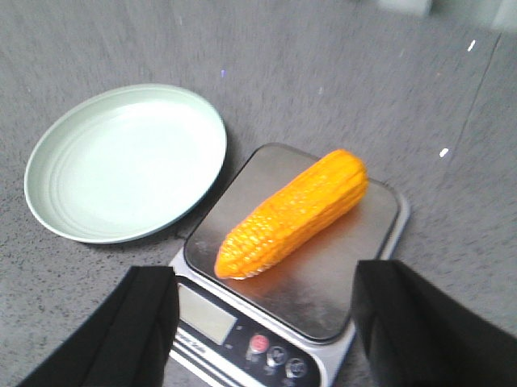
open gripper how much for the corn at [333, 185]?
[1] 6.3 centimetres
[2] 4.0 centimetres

[2]

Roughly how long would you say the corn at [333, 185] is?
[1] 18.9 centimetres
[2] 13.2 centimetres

[2]

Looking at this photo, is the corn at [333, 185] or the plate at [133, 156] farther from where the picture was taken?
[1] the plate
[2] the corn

[1]

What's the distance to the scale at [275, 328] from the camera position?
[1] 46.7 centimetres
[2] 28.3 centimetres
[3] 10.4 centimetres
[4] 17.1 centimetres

[2]

